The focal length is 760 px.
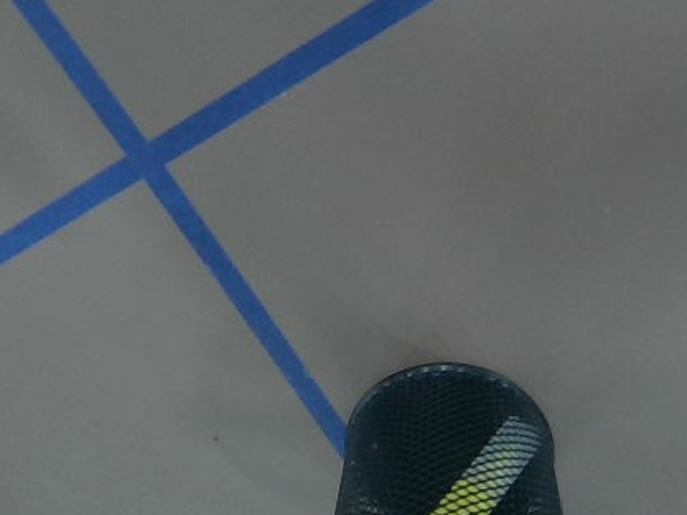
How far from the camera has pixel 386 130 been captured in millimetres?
258

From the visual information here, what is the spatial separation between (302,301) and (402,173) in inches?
2.52

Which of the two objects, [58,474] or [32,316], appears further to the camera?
[58,474]

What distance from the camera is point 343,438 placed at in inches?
12.31

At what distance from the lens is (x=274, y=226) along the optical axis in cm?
27.8

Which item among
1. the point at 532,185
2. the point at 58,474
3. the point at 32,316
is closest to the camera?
the point at 532,185

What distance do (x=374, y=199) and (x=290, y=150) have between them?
3.4 cm

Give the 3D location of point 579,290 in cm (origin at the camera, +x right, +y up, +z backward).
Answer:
(8.5, -1.2, -27.2)

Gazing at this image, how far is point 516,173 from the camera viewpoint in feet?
0.848

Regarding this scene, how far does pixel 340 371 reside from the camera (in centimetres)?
30.0

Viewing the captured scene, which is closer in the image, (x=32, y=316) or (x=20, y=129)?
(x=20, y=129)

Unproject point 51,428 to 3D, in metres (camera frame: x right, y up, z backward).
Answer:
(-0.126, -0.074, -0.330)

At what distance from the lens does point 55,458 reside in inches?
13.24

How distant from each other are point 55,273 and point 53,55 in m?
0.085

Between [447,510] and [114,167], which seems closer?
[447,510]

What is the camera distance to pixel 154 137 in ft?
0.888

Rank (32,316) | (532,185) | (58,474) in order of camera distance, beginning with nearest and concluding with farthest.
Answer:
(532,185) → (32,316) → (58,474)

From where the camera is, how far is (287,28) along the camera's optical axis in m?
0.249

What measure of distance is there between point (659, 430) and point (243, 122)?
19.4 centimetres

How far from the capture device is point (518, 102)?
9.80 inches

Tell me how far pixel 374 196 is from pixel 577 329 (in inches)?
3.52

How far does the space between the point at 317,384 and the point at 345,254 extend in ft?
0.191

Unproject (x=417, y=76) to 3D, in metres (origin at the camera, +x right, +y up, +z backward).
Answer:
(0.024, 0.060, -0.250)
